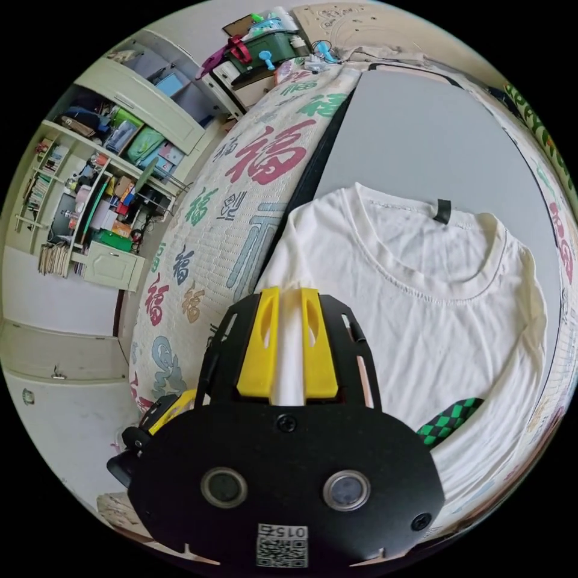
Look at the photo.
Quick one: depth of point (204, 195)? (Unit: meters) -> 0.416m
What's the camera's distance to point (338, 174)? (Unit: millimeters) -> 231mm
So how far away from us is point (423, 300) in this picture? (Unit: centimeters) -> 15.5cm
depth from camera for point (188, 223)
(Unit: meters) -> 0.418m
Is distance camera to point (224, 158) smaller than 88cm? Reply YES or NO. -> YES
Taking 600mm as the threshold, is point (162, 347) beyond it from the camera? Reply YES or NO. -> NO
